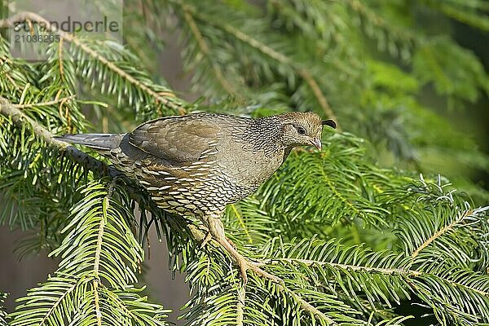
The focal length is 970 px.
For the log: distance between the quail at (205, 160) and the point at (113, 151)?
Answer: approximately 8.7 cm
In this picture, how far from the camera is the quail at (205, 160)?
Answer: approximately 86.6 cm
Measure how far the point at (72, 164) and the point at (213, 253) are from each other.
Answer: approximately 16.0 cm
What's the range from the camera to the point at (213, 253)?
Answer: approximately 82.7 cm
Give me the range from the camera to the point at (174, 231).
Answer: approximately 85.8 cm
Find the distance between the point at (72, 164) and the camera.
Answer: approximately 88.1 cm
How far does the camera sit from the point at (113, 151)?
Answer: approximately 88.4 cm
